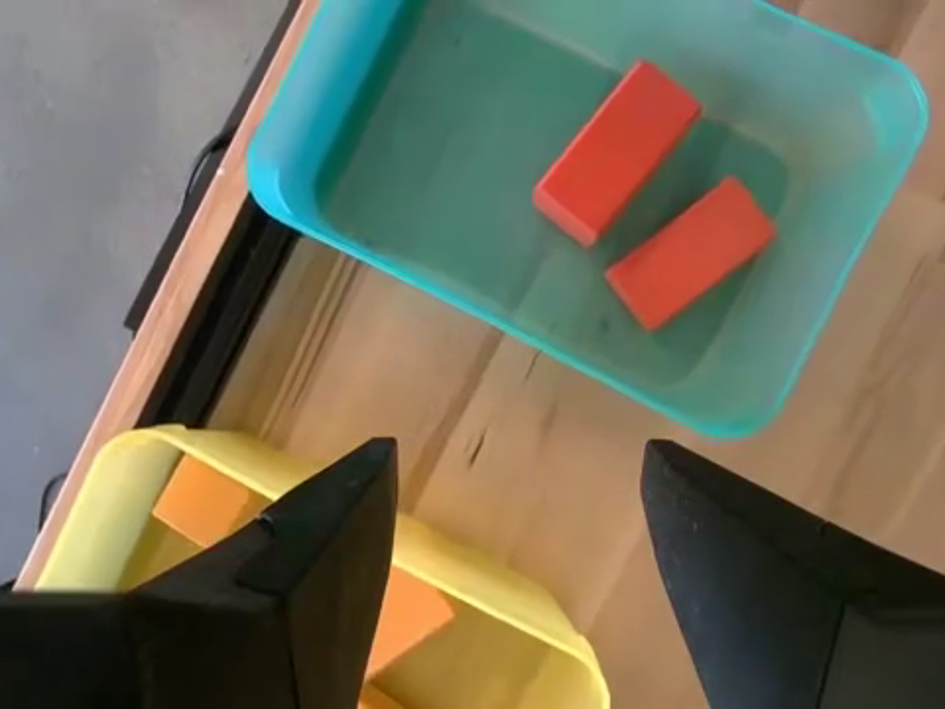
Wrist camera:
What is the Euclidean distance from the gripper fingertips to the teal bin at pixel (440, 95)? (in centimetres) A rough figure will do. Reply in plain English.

approx 20 cm

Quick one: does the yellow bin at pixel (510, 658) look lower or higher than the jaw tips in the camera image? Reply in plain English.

The yellow bin at pixel (510, 658) is lower in the camera image.

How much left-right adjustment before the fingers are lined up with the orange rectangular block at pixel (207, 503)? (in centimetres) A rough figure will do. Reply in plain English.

Around 11 cm left.

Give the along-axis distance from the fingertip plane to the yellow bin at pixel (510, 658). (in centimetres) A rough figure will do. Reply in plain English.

Approximately 11 cm.

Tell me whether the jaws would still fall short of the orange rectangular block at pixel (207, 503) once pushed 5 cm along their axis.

Yes

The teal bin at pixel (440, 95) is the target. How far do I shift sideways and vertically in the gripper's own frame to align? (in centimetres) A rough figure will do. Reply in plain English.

Go 2 cm left and 7 cm up.

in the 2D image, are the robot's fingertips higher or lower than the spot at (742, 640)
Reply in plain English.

In the 2D image, the robot's fingertips appear higher than the spot at (742, 640).

